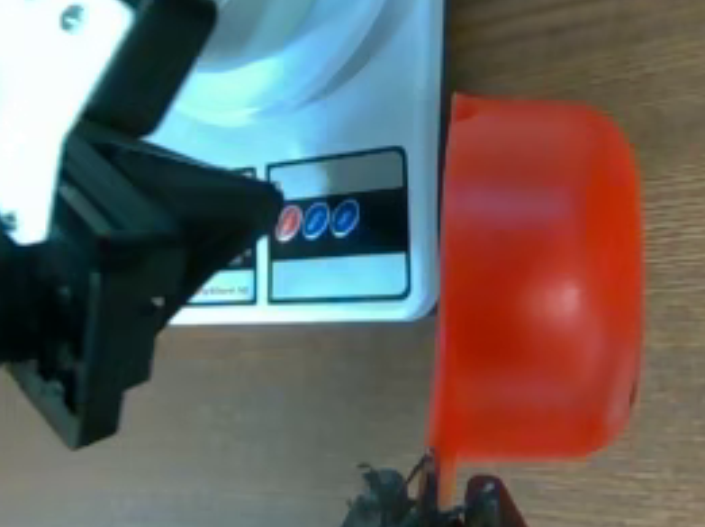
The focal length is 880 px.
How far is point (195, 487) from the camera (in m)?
0.370
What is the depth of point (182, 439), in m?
0.380
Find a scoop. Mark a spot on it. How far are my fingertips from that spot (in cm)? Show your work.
Where the fingertips would meet: pixel (447, 518), depth ≈ 9.5 cm
Scoop: pixel (538, 371), depth ≈ 9.7 cm
Ahead = object depth − fingertip depth = 9.7 − 9.5 = 0.2 cm
Right of the fingertips ≈ 1.0 cm
Down from the fingertips ≈ -1.5 cm
Total distance = √(ahead² + right² + down²) = √(0.2² + 1.0² + (-1.5)²) = 1.8 cm
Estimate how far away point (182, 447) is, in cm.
37.9
